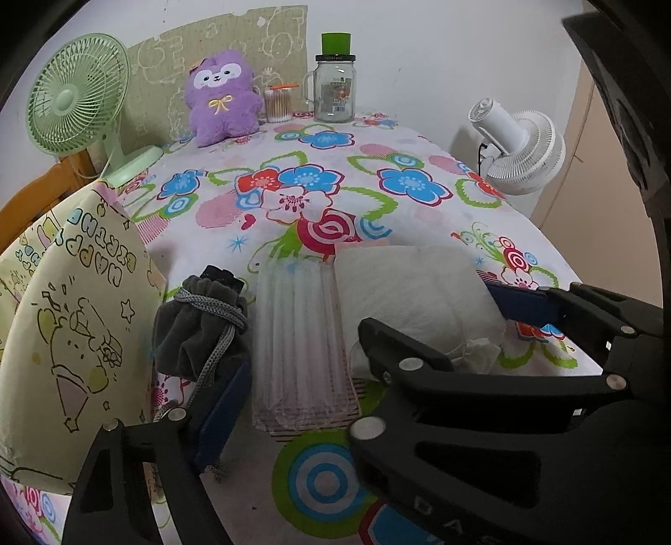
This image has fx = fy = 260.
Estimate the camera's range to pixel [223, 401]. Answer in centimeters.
It's 7.9 centimeters away.
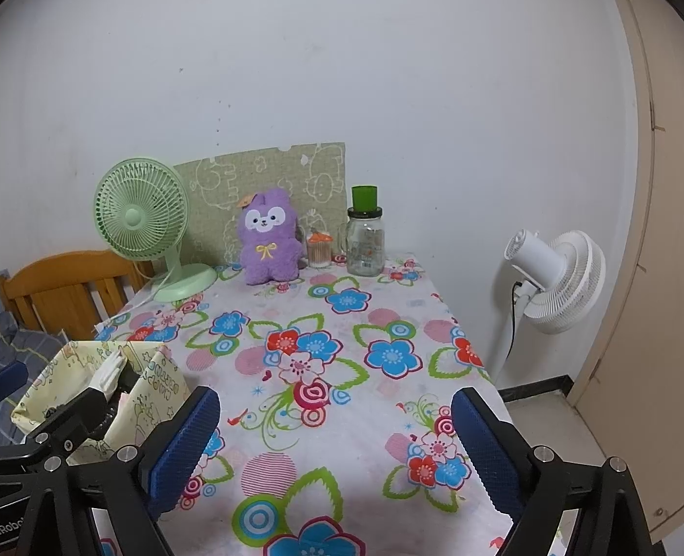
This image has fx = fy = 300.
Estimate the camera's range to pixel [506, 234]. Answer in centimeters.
It's 76.9 centimeters away.
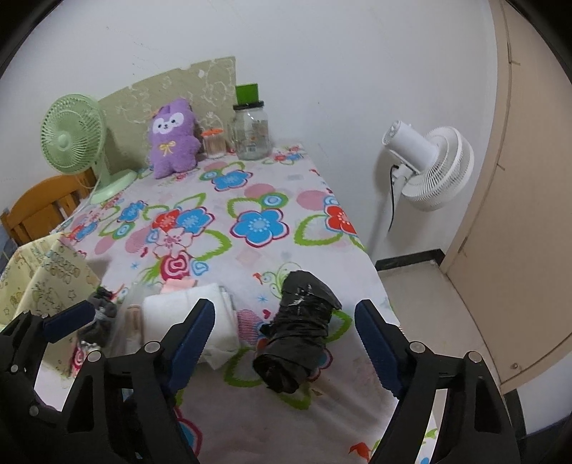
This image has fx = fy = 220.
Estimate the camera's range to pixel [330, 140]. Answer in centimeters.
It's 62.2 centimeters away.
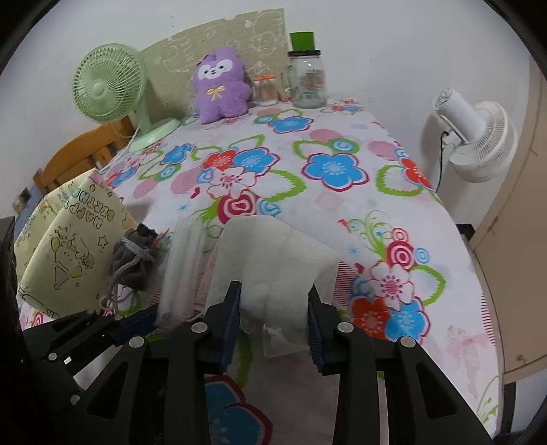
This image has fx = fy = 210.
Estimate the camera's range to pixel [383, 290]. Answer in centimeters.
It's 13.9 centimeters away.
